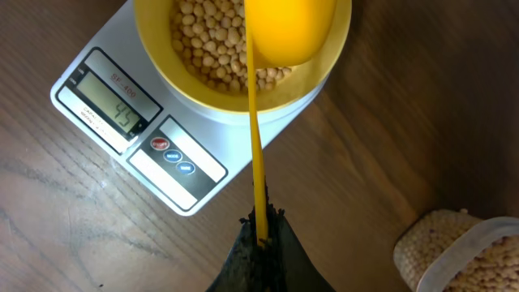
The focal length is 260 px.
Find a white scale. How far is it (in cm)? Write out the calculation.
Position in the image: (177, 142)
Endpoints: (86, 46), (225, 184)
Span in pixels = √((225 − 86)² + (184 − 46)²) = 196 px
Physical span ≈ 15.0 cm
Depth = focal length × physical span / span in pixels = 260 × 15.0 / 196 = 19.9 cm
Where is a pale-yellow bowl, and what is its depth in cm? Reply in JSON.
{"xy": [310, 72], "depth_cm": 16.3}
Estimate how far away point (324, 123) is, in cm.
24.2
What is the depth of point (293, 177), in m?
0.248
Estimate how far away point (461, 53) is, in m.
0.243
